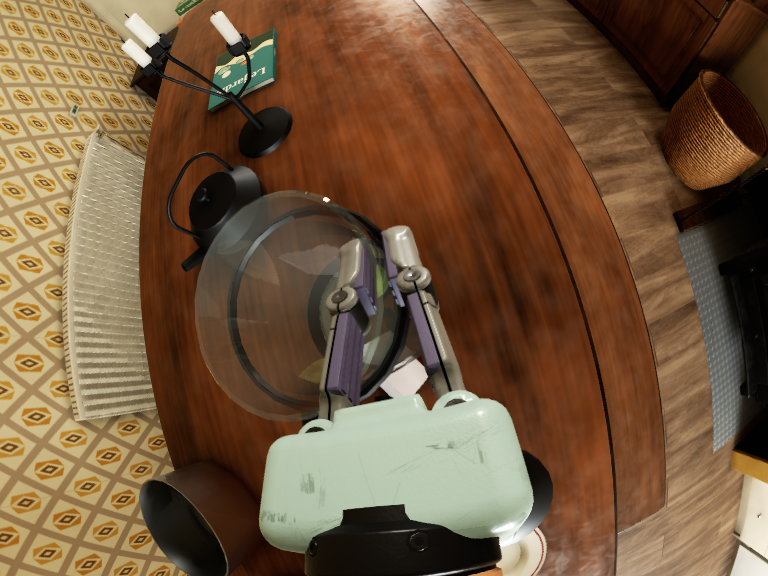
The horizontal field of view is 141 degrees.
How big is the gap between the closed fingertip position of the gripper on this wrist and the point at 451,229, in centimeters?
30.5

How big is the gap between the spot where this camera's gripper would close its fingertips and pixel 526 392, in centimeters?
32.9

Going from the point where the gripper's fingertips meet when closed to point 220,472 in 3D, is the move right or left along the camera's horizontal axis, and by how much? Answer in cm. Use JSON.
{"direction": "left", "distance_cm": 26.9}

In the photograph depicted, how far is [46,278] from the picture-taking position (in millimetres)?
654

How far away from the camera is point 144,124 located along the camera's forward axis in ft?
4.228

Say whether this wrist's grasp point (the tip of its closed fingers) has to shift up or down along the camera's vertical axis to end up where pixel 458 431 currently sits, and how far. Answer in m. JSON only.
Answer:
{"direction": "down", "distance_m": 0.034}

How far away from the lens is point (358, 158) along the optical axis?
45.6cm

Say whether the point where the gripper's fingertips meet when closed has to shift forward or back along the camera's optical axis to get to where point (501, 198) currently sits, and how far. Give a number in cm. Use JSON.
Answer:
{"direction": "forward", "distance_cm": 27.4}

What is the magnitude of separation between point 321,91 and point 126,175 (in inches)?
48.75

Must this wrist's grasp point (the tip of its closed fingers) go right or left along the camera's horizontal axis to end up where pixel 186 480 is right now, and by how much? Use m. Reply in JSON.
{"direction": "left", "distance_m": 0.295}

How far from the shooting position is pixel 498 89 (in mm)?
758

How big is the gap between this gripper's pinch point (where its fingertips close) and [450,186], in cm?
33.5

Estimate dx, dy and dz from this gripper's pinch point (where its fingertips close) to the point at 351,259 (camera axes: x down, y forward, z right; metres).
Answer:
(-0.003, -0.004, -0.012)

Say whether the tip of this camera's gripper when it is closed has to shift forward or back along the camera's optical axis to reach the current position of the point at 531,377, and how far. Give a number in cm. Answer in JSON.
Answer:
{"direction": "forward", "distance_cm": 23.3}

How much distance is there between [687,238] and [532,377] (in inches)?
55.43

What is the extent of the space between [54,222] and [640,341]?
1964mm

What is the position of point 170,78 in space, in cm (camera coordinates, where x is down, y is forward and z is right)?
(-32.0, 32.2, -32.6)

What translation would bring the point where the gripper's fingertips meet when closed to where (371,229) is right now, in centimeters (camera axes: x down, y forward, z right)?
(-1.9, 1.5, -0.4)

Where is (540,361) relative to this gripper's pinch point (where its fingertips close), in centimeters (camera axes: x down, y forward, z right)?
(10.4, 23.3, 20.4)

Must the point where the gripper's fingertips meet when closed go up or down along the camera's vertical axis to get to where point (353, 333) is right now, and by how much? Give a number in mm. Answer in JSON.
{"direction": "down", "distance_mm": 23}
